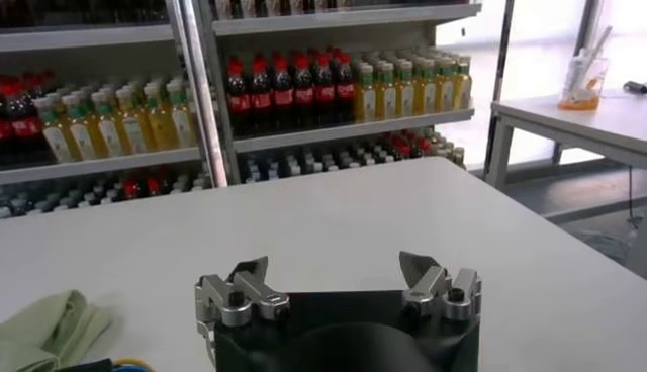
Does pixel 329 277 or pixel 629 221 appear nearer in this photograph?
pixel 329 277

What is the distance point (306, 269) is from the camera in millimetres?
394

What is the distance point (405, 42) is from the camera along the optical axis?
1.464m

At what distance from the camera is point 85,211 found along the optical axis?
21.86 inches

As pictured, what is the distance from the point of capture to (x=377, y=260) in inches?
15.82

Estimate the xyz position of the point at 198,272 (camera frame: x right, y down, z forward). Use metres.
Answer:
(-0.154, 0.099, 0.399)

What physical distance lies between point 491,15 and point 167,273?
1901mm

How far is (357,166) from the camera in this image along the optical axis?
1.227m

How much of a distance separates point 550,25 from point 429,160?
1.800m

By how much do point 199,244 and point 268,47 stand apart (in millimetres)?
1076

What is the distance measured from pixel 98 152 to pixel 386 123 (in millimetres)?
934

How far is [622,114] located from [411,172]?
2.234 feet

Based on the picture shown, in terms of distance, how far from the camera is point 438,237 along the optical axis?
0.435 metres

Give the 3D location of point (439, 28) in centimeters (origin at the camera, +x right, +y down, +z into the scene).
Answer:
(49.1, -70.7, 146.2)

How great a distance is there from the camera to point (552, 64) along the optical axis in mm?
1965

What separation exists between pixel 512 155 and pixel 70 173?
2349mm

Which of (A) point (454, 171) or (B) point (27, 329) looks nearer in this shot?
(B) point (27, 329)

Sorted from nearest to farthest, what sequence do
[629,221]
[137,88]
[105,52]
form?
1. [137,88]
2. [105,52]
3. [629,221]

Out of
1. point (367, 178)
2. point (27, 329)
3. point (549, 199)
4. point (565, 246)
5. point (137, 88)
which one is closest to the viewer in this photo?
point (27, 329)

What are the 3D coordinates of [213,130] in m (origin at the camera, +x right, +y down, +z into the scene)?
(-0.325, -0.169, 0.957)

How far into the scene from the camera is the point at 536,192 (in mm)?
2094

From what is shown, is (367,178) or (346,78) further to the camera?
(346,78)

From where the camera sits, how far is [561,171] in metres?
2.300
